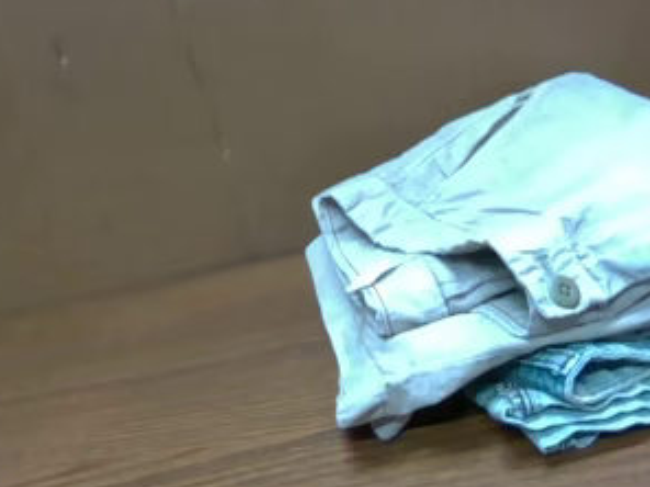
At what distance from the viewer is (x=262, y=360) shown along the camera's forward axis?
1.610 feet

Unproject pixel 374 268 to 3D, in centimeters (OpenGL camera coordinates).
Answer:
(2.8, -1.5, -41.8)

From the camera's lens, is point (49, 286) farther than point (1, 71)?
Yes

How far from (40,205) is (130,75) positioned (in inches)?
5.89

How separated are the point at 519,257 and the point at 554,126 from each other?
0.169m

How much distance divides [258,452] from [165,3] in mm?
341

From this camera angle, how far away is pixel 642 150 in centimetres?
42.1

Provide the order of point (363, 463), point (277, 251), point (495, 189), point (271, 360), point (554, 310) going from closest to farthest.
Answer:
point (554, 310)
point (363, 463)
point (495, 189)
point (271, 360)
point (277, 251)

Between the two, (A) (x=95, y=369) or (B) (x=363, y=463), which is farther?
(A) (x=95, y=369)

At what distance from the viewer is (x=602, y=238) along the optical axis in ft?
1.150

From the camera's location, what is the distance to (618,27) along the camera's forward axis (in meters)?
0.550

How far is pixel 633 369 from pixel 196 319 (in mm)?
338

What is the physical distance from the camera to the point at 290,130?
1.930 ft

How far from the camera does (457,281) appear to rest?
0.378 m

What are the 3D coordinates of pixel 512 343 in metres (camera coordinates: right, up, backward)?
(0.090, -0.048, -0.343)

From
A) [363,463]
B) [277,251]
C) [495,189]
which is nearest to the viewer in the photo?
[363,463]

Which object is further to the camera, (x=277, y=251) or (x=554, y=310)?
(x=277, y=251)

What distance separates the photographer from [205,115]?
0.582 meters

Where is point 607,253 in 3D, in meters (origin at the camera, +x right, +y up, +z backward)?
(0.133, -0.005, -0.343)

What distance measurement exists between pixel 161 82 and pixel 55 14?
0.092 meters

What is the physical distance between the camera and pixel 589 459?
33.9 centimetres

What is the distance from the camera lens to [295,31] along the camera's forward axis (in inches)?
21.68

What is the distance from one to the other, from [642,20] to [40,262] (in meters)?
0.542
